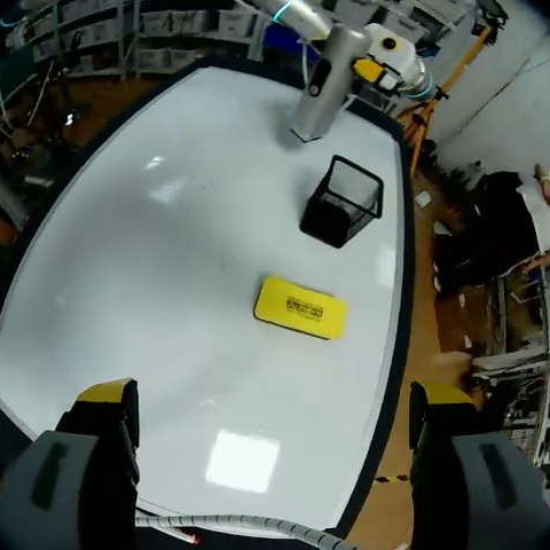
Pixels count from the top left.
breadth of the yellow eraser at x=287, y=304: 0.050 meters.
